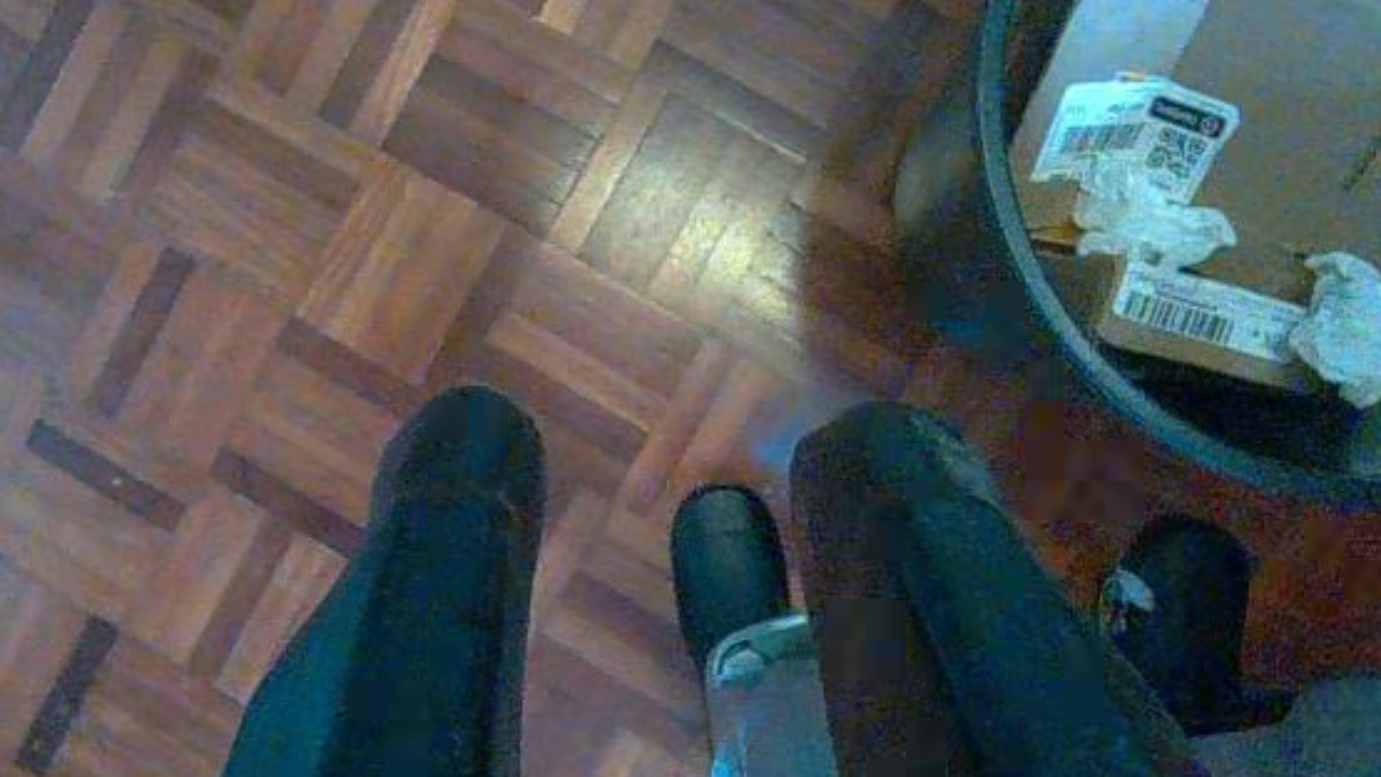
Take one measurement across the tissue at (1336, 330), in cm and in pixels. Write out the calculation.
Physical size ~ 5.7 cm
Edges: (1336, 252), (1336, 382)
Size in the image = 382 - 252 = 130 px
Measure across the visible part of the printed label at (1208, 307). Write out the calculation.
Physical size ~ 2.5 cm
Edges: (1200, 339), (1216, 282)
Size in the image = sqrt((1216 - 1200)**2 + (339 - 282)**2) = 59 px
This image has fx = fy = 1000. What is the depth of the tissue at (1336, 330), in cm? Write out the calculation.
Depth = focal length * physical size / size in the image = 1000 * 5.7 / 130 = 43.8 cm
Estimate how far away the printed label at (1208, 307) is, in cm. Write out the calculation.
Depth = focal length * physical size / size in the image = 1000 * 2.5 / 59 = 42.4 cm
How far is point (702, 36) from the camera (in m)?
0.615
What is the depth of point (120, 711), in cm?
66.2
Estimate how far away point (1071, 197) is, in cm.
46.8
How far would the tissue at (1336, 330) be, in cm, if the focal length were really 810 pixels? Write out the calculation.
Depth = focal length * physical size / size in the image = 810 * 5.7 / 130 = 35.5 cm
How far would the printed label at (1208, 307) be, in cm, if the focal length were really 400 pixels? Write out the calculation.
Depth = focal length * physical size / size in the image = 400 * 2.5 / 59 = 16.9 cm
